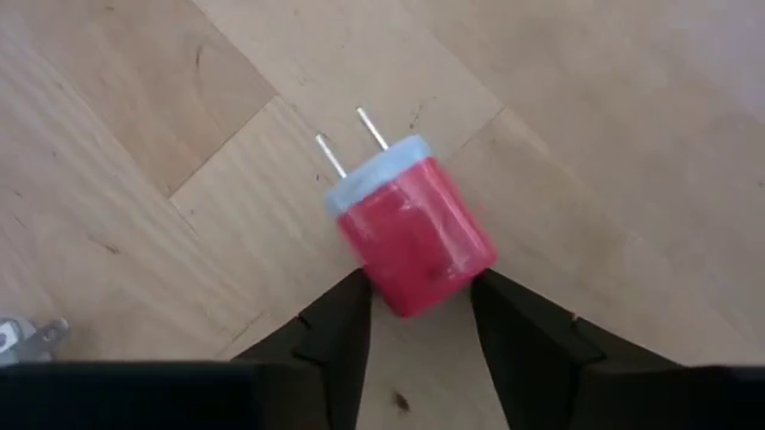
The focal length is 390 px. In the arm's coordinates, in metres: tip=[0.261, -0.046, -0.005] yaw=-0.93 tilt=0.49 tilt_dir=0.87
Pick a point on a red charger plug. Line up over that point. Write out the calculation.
Red charger plug: at (411, 239)
Spot straight below the gripper: (422, 282)
Offset right in the image ≈ -0.002 m
Offset up in the image ≈ 0.010 m
Image right, in the arm's axes = (cos(yaw), sin(yaw)) = (cos(-0.93), sin(-0.93)) = (0.598, -0.802)
Image up, in the arm's axes = (-sin(yaw), cos(yaw)) = (0.802, 0.598)
Move = offset right × image right + offset up × image up = -0.002 × (0.598, -0.802) + 0.010 × (0.802, 0.598) = (0.007, 0.008) m
Goal = tip + move = (0.261, -0.046) + (0.007, 0.008) = (0.268, -0.038) m
Length of the move = √(0.007² + 0.008²) = 0.011 m
Already lined up (within 0.02 m)? 0.011 < 0.02, so yes
